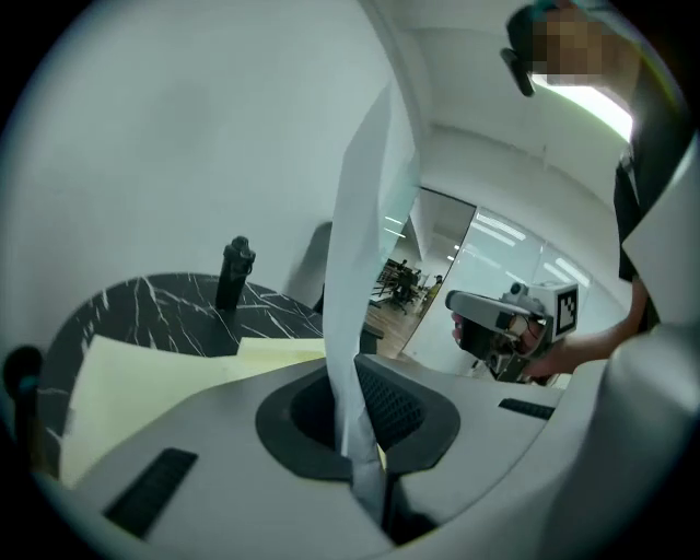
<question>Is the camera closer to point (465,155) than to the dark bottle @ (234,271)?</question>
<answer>No</answer>
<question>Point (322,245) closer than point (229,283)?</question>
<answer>No</answer>
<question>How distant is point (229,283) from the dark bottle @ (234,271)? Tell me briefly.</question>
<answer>Roughly 4 cm.</answer>
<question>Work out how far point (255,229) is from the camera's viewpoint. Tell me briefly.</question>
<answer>I'd estimate 75 cm.</answer>
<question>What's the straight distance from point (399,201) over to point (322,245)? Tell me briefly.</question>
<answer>Straight line: 150 cm.</answer>
